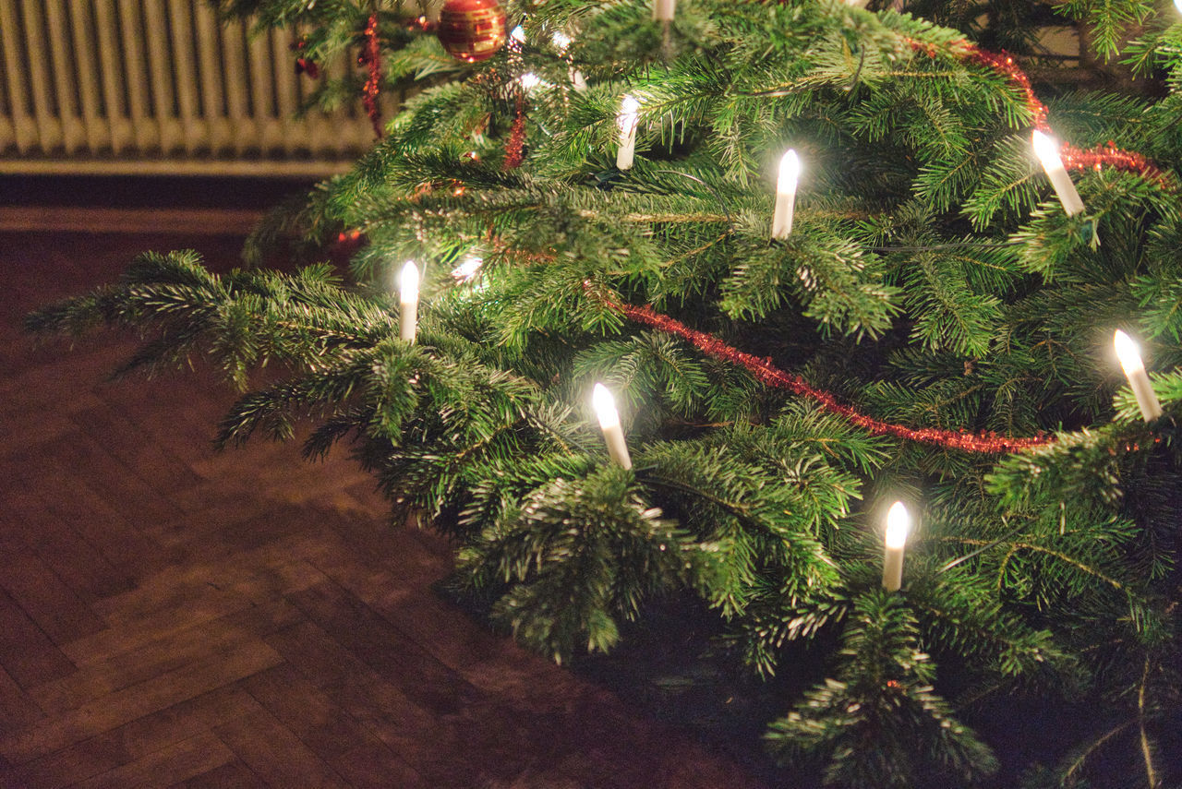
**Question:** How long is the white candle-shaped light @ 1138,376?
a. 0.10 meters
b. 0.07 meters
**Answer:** a. 0.10 meters

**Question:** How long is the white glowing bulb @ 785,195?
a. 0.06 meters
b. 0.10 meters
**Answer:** b. 0.10 meters

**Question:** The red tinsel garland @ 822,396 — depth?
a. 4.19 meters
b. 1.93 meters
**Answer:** b. 1.93 meters

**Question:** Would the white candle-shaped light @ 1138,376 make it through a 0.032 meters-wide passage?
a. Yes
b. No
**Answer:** a. Yes

